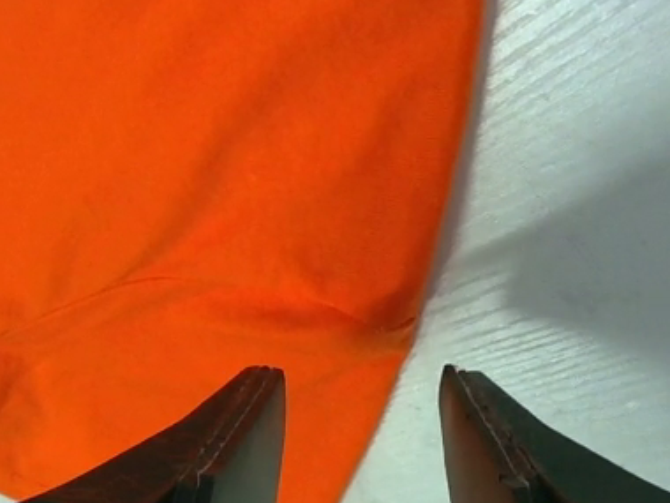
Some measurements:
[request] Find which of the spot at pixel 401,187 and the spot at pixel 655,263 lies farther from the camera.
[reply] The spot at pixel 401,187
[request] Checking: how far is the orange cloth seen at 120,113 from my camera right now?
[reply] 198 mm
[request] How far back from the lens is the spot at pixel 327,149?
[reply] 170 mm
